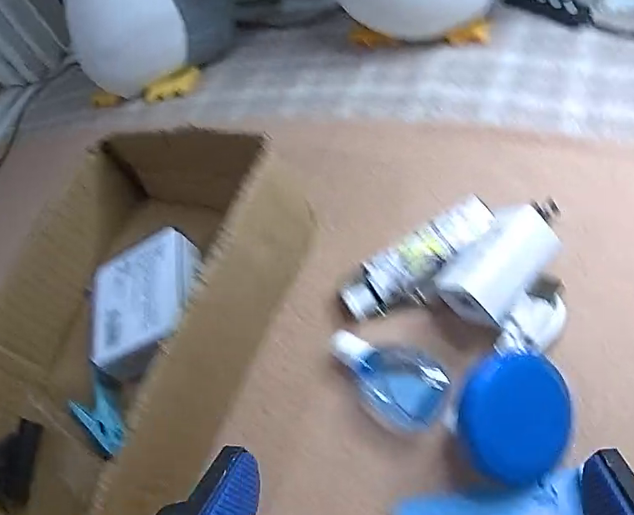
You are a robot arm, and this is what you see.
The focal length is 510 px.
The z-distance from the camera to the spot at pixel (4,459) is 10.2 inches.
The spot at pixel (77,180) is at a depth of 12.5 inches.
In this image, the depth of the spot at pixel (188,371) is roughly 8.2 inches.
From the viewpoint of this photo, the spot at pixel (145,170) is 13.2 inches away.
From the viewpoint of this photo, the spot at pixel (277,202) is 9.5 inches away.
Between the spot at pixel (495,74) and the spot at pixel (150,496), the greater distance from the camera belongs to the spot at pixel (495,74).
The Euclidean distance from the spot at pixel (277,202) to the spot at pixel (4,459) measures 9.1 inches.
